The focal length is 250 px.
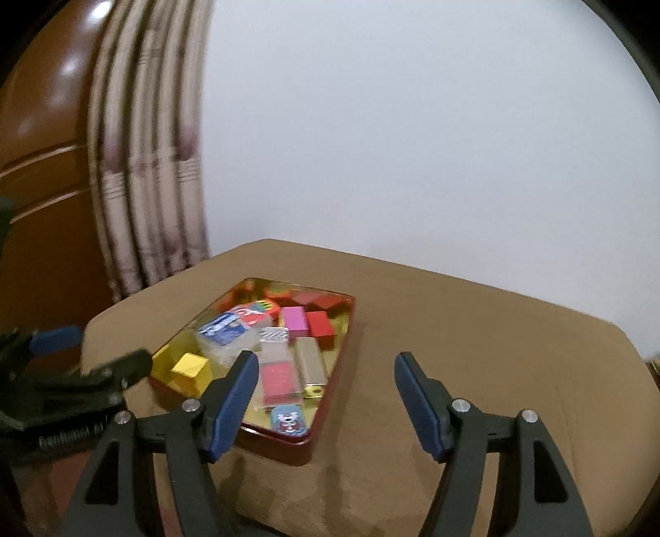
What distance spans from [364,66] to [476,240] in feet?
1.633

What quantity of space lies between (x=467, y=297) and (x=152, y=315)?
0.559 m

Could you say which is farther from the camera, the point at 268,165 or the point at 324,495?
the point at 268,165

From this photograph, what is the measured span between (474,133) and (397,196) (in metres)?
0.247

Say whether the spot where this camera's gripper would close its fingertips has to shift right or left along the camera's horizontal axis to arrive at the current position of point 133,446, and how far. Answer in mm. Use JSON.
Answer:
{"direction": "left", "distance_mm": 58}

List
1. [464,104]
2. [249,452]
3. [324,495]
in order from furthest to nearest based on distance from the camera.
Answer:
1. [464,104]
2. [249,452]
3. [324,495]

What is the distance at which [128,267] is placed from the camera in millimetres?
701

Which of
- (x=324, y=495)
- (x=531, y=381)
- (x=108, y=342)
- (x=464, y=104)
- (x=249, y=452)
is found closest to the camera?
(x=324, y=495)

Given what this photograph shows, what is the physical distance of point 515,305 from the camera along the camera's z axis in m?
0.400

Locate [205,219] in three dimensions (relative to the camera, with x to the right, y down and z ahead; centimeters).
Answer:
(-46.3, -23.8, 91.3)

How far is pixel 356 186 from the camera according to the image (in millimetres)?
600

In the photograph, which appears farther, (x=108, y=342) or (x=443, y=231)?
(x=443, y=231)

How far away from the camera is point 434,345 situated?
310 millimetres

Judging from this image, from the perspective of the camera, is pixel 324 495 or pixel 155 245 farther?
pixel 155 245

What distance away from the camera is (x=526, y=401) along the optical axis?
0.654ft

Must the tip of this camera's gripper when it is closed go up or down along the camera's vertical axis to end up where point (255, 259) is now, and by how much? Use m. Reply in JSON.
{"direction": "up", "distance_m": 0.086}

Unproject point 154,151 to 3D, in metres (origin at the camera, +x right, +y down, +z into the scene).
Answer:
(-0.588, -0.448, 0.660)

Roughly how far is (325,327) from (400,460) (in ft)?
0.595

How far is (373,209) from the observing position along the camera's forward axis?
1.977 ft

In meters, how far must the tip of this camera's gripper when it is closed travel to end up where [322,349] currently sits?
0.177

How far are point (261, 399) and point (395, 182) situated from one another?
527 mm

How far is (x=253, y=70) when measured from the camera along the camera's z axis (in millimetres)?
580

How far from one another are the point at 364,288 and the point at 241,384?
38.4 centimetres

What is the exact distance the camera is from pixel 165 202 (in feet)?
2.485

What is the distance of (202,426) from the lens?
65 millimetres

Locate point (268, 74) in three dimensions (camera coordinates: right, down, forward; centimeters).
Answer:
(-16.2, -61.4, 56.5)

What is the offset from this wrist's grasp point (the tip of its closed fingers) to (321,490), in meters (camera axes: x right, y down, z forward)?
(-0.003, 0.121, 0.015)
